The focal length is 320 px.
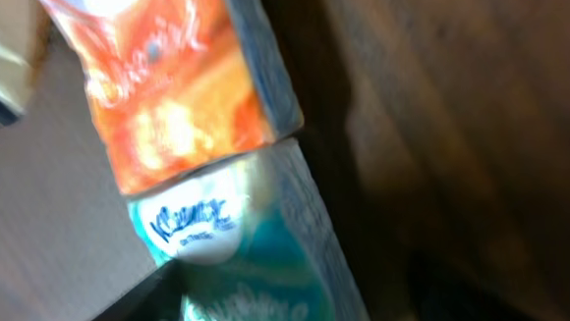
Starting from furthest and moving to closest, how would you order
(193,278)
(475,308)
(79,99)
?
(79,99), (193,278), (475,308)

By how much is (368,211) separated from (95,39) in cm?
8.9

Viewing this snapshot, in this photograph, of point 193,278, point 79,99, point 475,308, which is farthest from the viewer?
point 79,99

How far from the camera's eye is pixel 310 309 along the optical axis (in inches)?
3.08

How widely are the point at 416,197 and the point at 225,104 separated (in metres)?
0.06

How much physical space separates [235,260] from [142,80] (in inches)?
1.98

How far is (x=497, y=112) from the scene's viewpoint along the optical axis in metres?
0.08

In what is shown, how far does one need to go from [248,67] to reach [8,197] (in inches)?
6.21

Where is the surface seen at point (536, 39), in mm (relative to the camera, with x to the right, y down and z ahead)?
(59, -28, 75)

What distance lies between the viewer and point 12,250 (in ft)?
0.54

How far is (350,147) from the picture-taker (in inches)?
3.72

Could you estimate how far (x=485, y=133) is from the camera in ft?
0.27

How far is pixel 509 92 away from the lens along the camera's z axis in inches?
3.10

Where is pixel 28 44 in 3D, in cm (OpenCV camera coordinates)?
(-7.8, -3.5, 9.6)

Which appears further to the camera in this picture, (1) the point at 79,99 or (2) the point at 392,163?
(1) the point at 79,99

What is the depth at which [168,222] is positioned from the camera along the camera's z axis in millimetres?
81

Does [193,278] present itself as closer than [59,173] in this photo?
Yes

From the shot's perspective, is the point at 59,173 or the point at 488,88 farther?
the point at 59,173

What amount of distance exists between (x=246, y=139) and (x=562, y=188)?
0.08 m

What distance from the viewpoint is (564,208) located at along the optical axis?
0.263ft

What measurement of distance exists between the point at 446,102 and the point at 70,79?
13.4 centimetres

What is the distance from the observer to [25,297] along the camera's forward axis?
0.557 feet

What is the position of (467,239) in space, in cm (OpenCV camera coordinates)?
(5.2, 2.2, 9.0)
